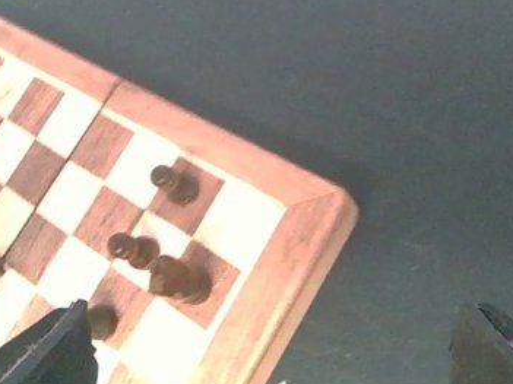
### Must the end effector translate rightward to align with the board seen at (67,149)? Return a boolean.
False

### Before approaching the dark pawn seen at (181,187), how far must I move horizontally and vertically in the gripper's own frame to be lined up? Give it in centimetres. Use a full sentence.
To line the gripper up with the dark pawn seen at (181,187) in its own frame, it should move 3.9 cm to the left and 6.2 cm down.

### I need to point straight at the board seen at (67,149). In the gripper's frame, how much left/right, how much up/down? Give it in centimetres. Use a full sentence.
The alignment correction needed for the board seen at (67,149) in gripper coordinates is 10.7 cm to the left and 6.8 cm down.

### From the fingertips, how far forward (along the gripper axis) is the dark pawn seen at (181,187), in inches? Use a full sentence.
Projected onto the approach axis, the distance from the fingertips to the dark pawn seen at (181,187) comes to 6.0 in.

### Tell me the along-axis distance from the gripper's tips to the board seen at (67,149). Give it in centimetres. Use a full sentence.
The along-axis distance from the fingertips to the board seen at (67,149) works out to 19.9 cm.

